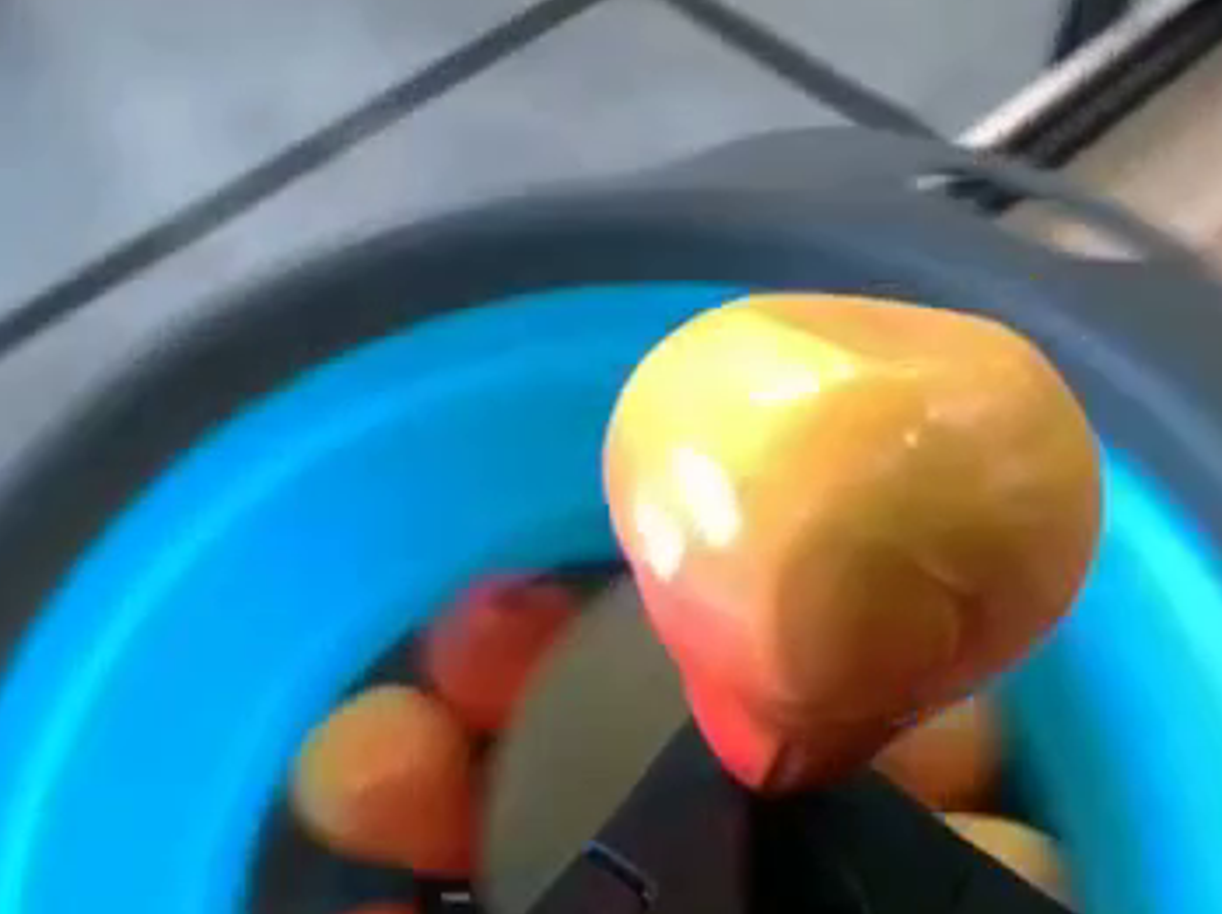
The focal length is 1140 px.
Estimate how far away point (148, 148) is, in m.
1.87
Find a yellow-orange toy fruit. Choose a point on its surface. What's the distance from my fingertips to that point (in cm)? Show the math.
Where the fingertips would meet: at (749, 780), depth ~ 11.0 cm
Yellow-orange toy fruit: at (849, 520), depth ~ 7.5 cm
Ahead = object depth - fingertip depth = 7.5 - 11.0 = -3.5 cm
Right of the fingertips ~ 0.3 cm
Down from the fingertips ~ -2.3 cm
Straight-line distance = sqrt(ahead**2 + right**2 + down**2) = sqrt((-3.5)**2 + 0.3**2 + (-2.3)**2) = 4.2 cm
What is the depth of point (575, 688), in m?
0.17
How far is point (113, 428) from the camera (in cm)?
16.7
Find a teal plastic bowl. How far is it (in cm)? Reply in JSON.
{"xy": [78, 786], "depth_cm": 16.7}
